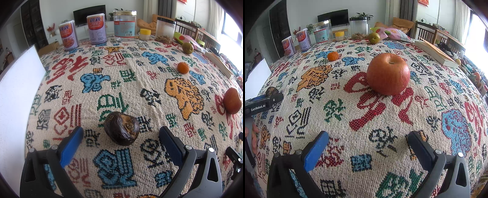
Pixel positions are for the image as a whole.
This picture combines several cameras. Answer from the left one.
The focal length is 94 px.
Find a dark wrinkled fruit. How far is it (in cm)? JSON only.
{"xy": [122, 128], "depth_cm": 8.5}
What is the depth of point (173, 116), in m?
0.12
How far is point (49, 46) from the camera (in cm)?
159.5
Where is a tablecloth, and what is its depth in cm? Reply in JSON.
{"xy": [137, 73], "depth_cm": 17.5}
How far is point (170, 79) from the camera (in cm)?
16.7
